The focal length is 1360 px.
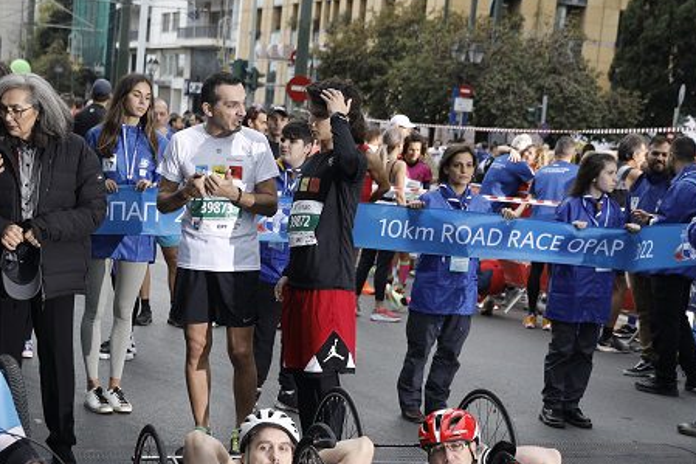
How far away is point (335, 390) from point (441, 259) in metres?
2.30

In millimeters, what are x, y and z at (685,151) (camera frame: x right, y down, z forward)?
(2650, -625, 10909)

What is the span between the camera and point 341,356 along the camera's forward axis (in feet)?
24.4

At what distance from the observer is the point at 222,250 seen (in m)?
7.51

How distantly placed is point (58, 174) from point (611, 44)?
54.3 meters

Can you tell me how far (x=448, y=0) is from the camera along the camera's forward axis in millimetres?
54510

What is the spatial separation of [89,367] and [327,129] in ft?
8.52

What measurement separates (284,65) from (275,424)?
6375 centimetres

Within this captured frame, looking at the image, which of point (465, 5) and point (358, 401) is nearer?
point (358, 401)

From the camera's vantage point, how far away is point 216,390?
974cm

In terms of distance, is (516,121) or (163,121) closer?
(163,121)

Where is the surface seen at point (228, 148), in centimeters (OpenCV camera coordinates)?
(-67, -46, 759)

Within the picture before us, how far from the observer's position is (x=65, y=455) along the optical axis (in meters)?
7.11

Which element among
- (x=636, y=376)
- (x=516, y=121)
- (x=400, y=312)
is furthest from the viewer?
(x=516, y=121)

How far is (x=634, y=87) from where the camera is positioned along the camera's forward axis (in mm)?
46879

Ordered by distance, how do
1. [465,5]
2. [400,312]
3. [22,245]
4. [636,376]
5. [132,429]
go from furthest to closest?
[465,5] → [400,312] → [636,376] → [132,429] → [22,245]

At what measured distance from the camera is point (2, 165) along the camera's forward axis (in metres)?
6.71

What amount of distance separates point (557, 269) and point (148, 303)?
174 inches

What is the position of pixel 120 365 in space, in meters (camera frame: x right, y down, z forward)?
(-1.49, 0.87, 8.79)

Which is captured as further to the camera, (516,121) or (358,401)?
(516,121)

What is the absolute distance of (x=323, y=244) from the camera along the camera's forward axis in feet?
24.7

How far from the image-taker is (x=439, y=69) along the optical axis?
4207 centimetres

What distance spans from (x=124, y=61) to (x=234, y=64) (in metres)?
17.8
